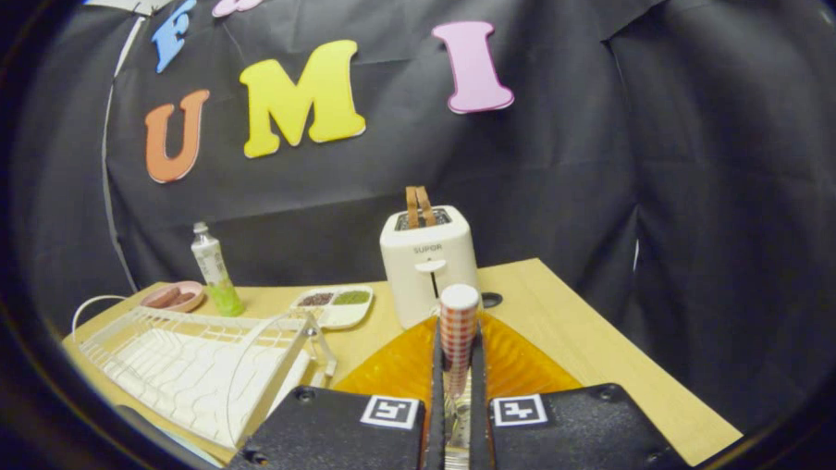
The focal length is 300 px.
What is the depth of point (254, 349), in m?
0.302
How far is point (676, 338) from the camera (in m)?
0.557
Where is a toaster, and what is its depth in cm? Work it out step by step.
Position in the image: (428, 254)
Edge pixels: (385, 274), (473, 254)
Size in the image = sqrt((473 - 385)^2 + (274 - 254)^2) = 90 px
Physical size ≈ 11.7 cm
Distance from the camera = focal length * physical size / size in the image = 300 * 11.7 / 90 = 39.0 cm
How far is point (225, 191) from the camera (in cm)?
62.1
